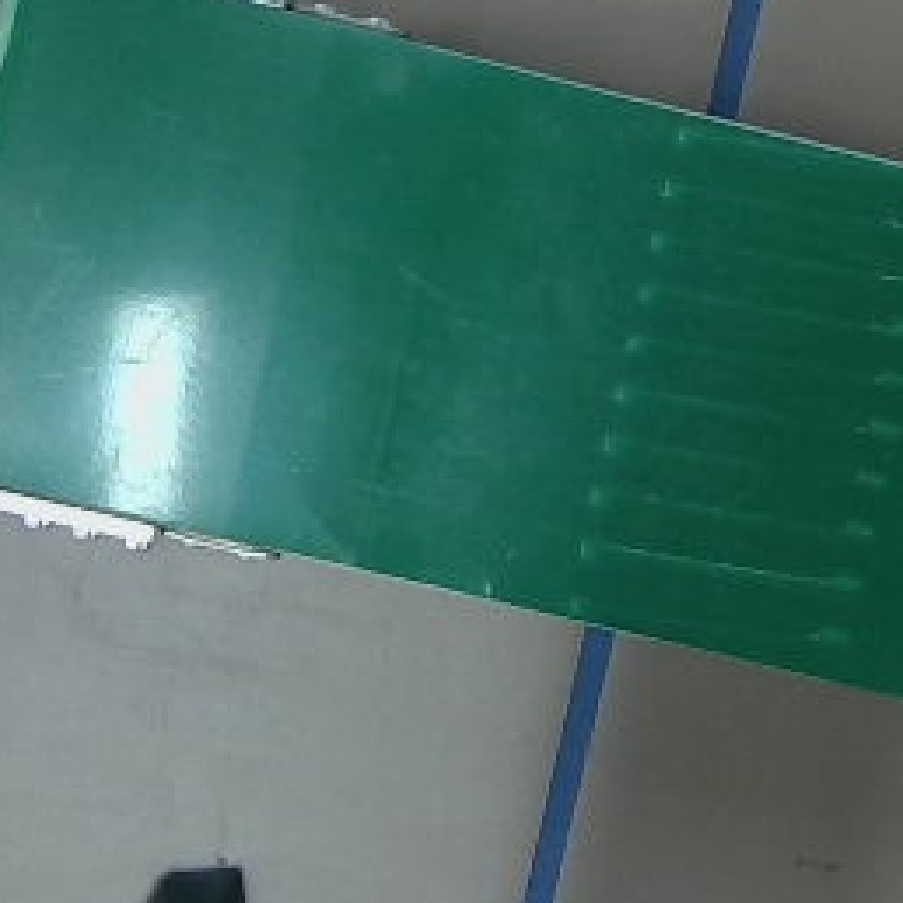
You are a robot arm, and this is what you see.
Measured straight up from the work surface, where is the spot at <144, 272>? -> approx. 0.072 metres
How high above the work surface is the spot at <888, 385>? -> approx. 0.075 metres
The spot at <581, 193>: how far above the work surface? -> approx. 0.074 metres
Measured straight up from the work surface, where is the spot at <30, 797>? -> approx. 0.000 metres
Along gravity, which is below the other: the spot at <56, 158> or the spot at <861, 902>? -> the spot at <861, 902>
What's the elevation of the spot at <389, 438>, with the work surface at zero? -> approx. 0.073 metres
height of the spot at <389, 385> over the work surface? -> approx. 0.073 metres
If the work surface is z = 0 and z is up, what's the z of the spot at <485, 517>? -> approx. 0.073 metres
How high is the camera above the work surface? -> approx. 0.530 metres
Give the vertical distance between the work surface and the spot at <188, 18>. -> approx. 0.073 metres
